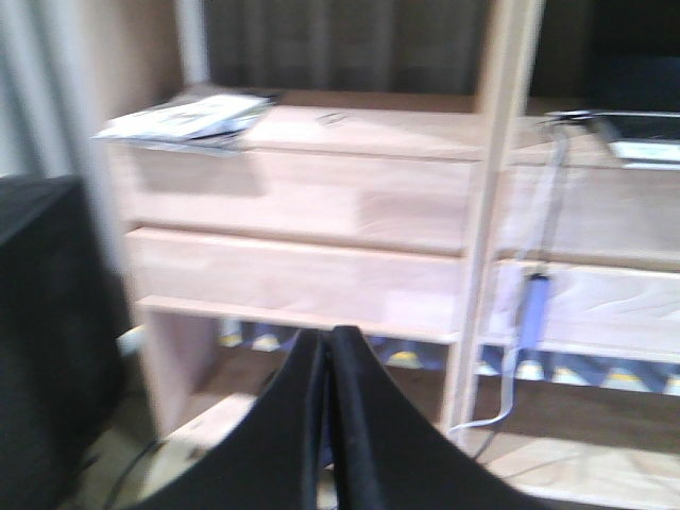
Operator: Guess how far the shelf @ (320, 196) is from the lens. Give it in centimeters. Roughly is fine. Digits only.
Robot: 78
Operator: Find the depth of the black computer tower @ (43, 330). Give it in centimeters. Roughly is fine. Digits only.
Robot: 101
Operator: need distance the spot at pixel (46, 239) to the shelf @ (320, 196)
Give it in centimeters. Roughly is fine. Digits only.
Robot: 58
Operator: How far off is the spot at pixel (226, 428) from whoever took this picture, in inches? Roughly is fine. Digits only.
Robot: 45
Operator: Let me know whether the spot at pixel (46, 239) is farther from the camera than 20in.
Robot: yes
